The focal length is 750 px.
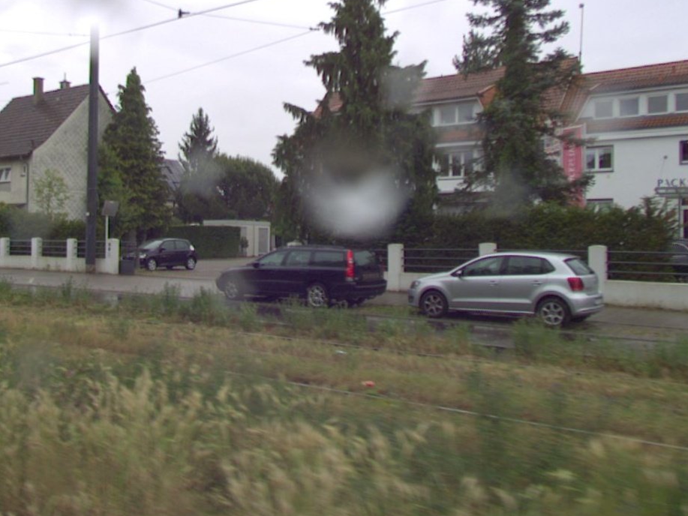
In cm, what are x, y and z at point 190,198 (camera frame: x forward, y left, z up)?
(7012, 1472, 552)

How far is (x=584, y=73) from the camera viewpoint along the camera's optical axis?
21.7 metres

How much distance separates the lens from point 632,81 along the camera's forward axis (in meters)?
46.8

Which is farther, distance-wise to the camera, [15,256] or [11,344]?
[15,256]

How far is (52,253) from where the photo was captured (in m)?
32.1

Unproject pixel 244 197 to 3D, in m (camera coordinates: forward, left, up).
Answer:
(68.57, 9.27, 5.38)

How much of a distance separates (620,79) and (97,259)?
3315 cm

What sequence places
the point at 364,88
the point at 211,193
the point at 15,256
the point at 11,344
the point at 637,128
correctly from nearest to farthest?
the point at 11,344 < the point at 364,88 < the point at 15,256 < the point at 637,128 < the point at 211,193

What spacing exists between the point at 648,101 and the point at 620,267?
27.1m

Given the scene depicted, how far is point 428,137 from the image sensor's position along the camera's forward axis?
907 inches

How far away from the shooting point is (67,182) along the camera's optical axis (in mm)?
41939

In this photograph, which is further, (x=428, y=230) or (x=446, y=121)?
(x=446, y=121)

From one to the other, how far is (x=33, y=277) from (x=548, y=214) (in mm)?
21888

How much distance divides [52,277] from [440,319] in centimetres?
2049

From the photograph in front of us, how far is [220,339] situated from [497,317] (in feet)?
20.8

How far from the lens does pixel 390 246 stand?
22983 millimetres

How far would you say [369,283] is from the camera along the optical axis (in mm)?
18237

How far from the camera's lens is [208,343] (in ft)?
37.6

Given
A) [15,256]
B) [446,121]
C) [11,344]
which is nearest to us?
[11,344]

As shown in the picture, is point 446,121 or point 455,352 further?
point 446,121

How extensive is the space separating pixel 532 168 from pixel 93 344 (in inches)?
617

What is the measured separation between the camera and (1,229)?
112 ft

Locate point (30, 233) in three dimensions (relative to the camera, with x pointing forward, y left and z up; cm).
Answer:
(3306, 1455, 106)
